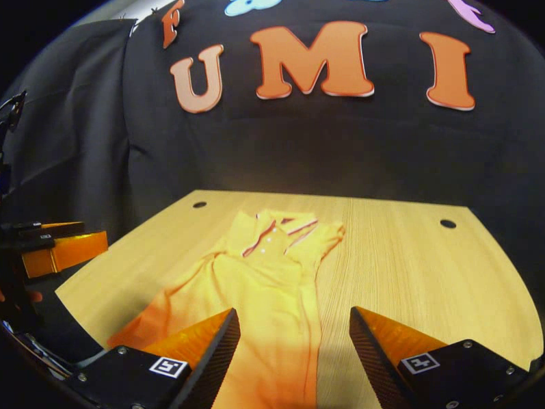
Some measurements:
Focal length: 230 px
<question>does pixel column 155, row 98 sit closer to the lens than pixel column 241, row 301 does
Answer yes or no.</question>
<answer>No</answer>
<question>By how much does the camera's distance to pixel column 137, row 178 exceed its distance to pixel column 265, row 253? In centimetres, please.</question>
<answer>Approx. 44.7cm</answer>
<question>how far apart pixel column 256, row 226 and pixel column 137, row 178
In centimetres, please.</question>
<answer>Approx. 71.0cm</answer>
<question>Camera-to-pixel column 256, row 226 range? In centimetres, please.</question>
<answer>Approx. 54.3cm</answer>
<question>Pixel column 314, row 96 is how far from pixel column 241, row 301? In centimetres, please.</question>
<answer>Approx. 61.6cm</answer>
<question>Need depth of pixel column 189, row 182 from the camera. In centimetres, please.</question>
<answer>Approx. 93.0cm</answer>
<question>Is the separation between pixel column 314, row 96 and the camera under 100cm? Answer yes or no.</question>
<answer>Yes</answer>
